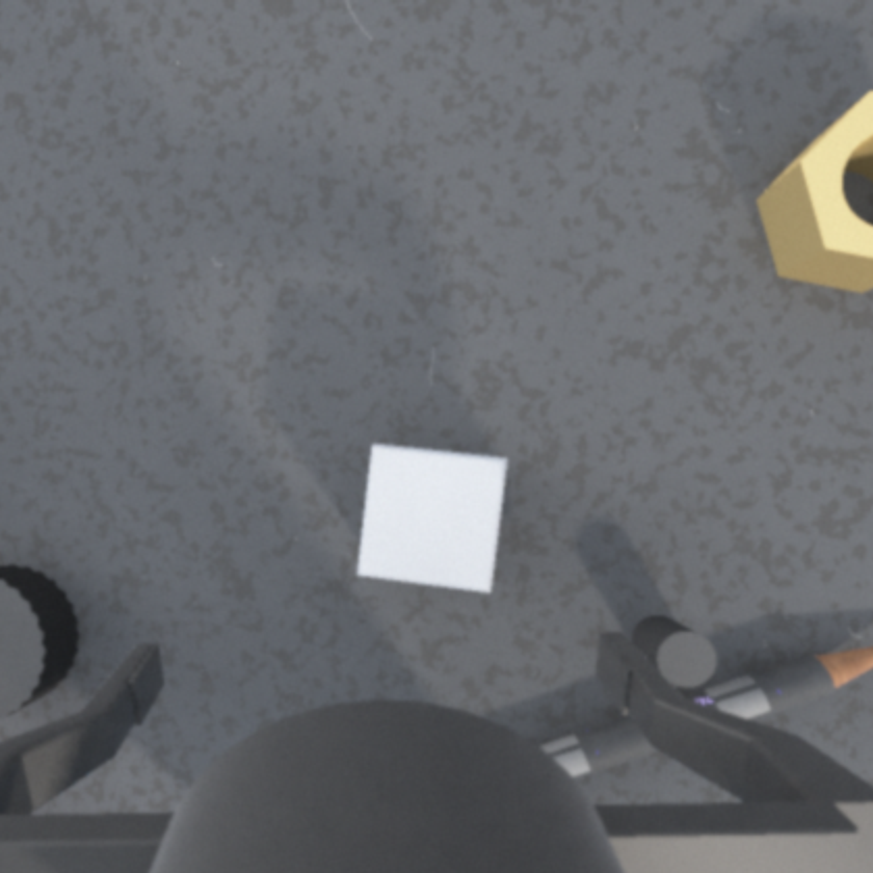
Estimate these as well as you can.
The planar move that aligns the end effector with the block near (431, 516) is 0.5 in right and 1.4 in up.
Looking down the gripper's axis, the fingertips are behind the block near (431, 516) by 0.3 in.
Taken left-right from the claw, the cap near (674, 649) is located 3.0 in right.
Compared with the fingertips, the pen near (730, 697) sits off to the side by 3.8 in right.
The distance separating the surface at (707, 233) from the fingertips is 5.9 in.
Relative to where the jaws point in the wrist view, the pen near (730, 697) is 0.7 in down.
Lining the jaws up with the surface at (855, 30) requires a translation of 5.1 in right and 6.2 in up.
